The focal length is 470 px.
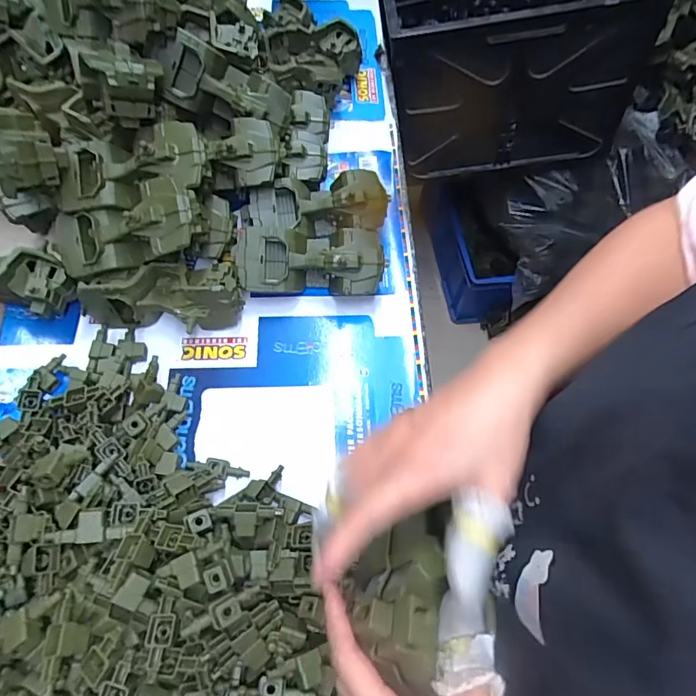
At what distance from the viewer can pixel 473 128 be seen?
910mm

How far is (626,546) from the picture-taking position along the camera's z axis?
17.2 cm

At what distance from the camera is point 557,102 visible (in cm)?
85.0

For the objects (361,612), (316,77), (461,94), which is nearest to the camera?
(361,612)

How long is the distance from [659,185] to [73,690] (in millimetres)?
1279

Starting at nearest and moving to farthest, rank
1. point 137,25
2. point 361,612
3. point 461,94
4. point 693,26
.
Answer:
point 361,612 → point 137,25 → point 461,94 → point 693,26

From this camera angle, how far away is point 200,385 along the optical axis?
0.543 m

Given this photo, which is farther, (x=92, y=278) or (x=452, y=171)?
(x=452, y=171)

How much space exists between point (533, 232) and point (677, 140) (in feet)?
1.102

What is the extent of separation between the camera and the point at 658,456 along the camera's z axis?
0.546 feet

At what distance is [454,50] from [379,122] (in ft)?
0.598

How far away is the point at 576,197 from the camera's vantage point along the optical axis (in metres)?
1.056

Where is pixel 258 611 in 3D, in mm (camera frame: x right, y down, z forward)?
(-75, 220, 388)

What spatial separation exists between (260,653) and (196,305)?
0.347m

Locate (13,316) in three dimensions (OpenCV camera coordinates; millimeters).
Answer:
(-412, -39, 573)

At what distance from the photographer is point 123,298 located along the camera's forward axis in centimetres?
51.8

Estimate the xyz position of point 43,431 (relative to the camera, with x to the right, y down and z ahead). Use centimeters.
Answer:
(-31.4, 8.6, 47.9)

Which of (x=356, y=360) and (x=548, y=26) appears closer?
(x=356, y=360)

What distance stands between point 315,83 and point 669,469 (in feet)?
2.312

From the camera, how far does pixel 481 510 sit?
22.5 cm

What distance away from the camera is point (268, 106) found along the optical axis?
0.579 m

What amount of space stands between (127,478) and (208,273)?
236mm

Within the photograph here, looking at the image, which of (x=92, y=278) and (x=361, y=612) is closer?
(x=361, y=612)
